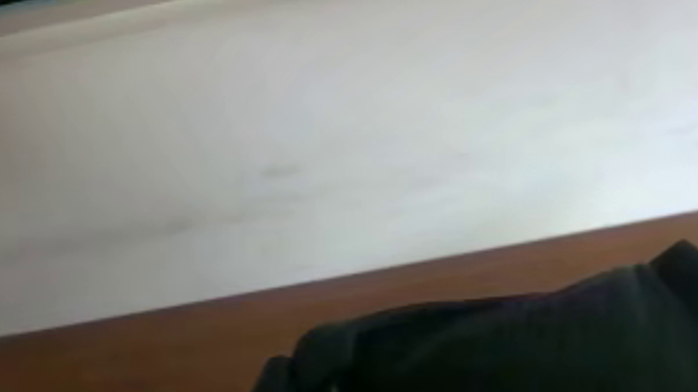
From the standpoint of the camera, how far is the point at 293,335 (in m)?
0.831

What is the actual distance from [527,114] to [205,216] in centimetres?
34.9

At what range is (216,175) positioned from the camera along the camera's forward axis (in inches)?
30.07

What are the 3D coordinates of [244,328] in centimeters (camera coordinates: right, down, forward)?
(-11.7, 14.5, 85.0)

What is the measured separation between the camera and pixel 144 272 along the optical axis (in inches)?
33.47

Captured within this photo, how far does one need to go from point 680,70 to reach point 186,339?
1.927 ft

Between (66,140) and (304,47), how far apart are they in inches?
9.88

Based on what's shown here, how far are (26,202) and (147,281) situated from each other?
0.545 ft

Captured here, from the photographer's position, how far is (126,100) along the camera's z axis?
0.691 meters

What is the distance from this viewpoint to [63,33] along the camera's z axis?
0.638 metres

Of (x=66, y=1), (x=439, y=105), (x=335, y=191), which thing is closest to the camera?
(x=66, y=1)

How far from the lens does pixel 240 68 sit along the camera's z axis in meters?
0.681

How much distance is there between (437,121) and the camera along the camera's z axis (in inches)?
29.46

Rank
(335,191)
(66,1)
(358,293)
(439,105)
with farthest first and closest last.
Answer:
(358,293)
(335,191)
(439,105)
(66,1)

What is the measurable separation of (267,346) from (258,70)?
31.0cm

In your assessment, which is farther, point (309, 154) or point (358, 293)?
point (358, 293)

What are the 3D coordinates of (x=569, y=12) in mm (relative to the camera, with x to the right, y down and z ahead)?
(198, -166, 678)

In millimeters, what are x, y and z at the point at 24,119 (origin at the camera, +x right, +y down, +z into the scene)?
(-307, -72, 693)

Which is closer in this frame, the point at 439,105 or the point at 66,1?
the point at 66,1

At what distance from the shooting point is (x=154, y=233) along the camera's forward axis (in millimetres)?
810

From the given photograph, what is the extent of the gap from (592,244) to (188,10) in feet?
1.674

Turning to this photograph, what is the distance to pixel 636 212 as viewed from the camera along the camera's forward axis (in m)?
0.864

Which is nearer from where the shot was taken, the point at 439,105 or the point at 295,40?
the point at 295,40
